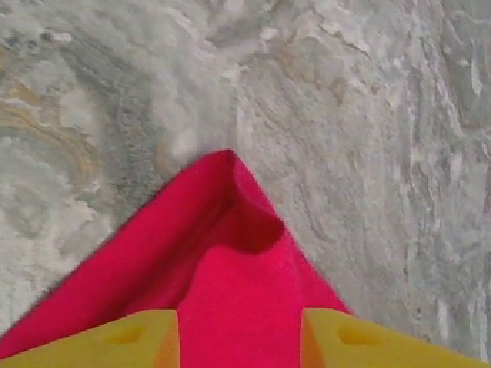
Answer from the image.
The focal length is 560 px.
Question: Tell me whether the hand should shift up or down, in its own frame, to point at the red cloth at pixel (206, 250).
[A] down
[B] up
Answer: A

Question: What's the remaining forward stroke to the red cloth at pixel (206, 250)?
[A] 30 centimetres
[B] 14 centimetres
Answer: B

